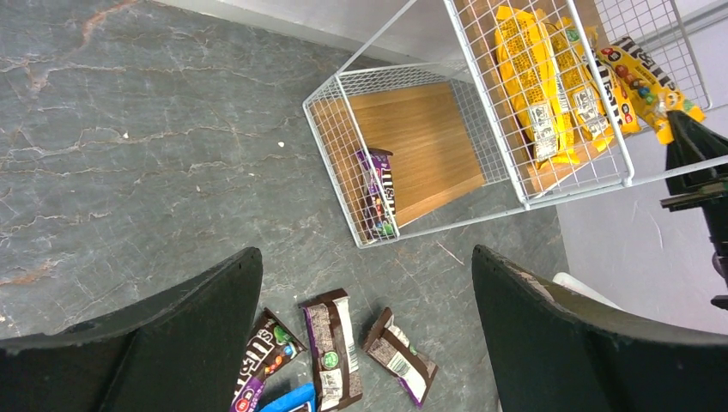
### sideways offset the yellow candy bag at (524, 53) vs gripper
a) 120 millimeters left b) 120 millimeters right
b)

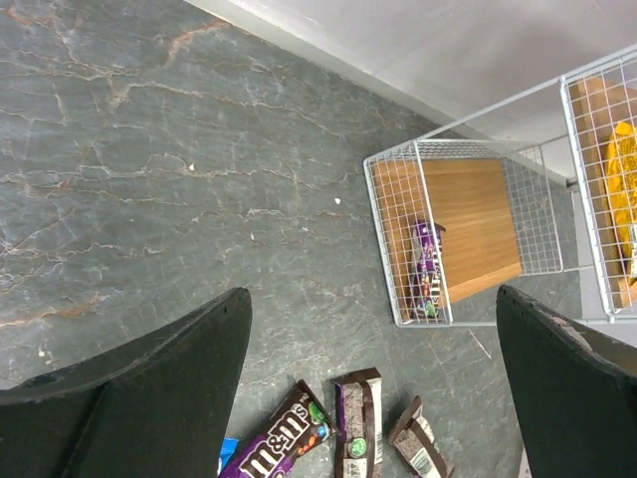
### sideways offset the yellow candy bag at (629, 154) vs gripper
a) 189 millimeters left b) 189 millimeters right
b)

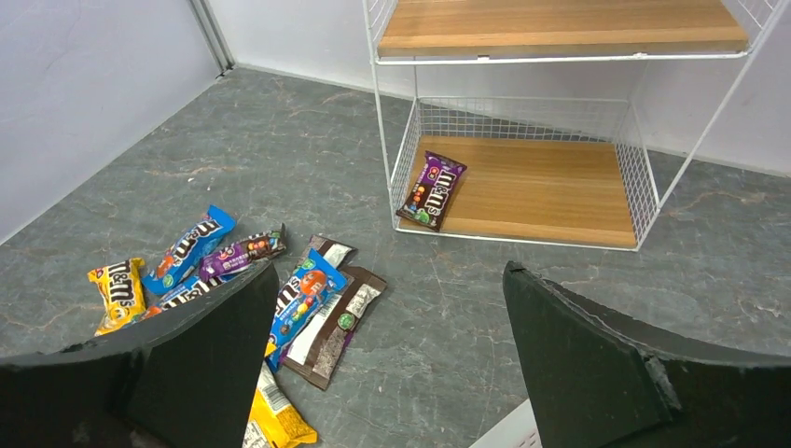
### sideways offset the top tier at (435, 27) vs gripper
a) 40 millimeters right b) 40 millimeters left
a)

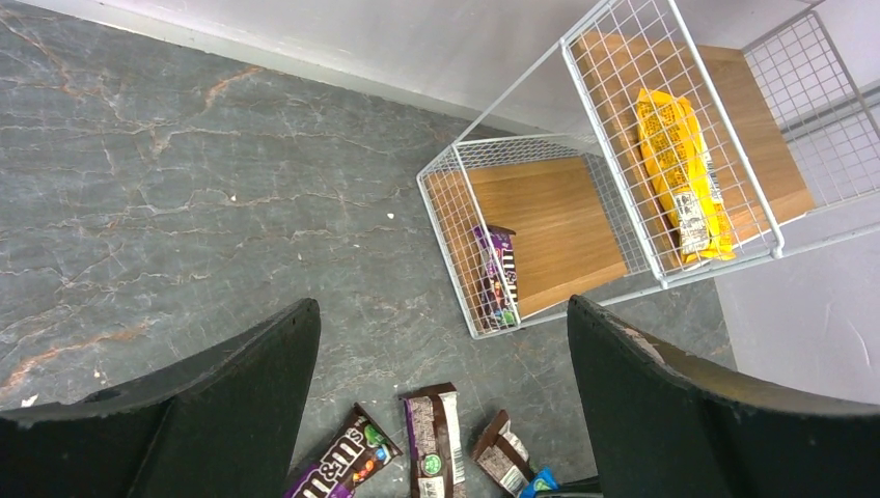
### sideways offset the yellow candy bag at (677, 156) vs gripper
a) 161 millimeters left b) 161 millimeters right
b)

